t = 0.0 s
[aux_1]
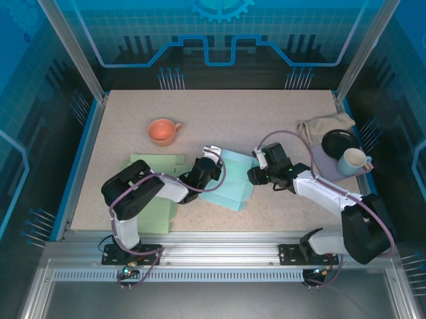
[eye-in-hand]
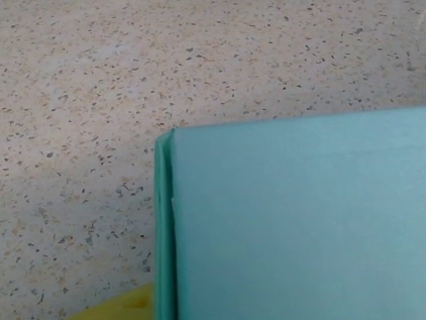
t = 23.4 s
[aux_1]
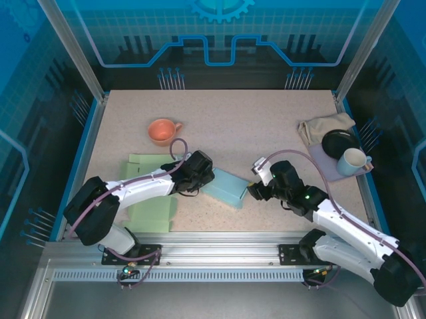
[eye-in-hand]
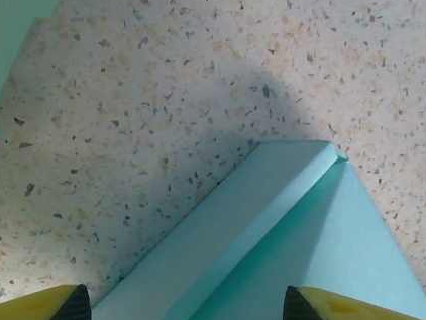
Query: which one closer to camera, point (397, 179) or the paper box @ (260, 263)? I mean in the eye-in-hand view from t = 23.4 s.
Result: the paper box @ (260, 263)
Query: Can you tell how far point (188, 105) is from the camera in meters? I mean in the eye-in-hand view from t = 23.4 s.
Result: 0.146 metres
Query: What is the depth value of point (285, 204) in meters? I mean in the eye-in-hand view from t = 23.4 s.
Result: 0.120 metres
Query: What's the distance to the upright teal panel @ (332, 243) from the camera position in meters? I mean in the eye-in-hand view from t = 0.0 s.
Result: 0.064 metres
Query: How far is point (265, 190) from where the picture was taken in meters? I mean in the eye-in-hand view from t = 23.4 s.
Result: 0.127 metres
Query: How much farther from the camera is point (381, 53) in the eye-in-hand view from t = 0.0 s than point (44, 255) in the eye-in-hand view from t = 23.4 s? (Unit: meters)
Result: 0.117 metres
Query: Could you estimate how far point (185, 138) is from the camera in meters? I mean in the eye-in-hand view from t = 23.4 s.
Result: 0.147 metres
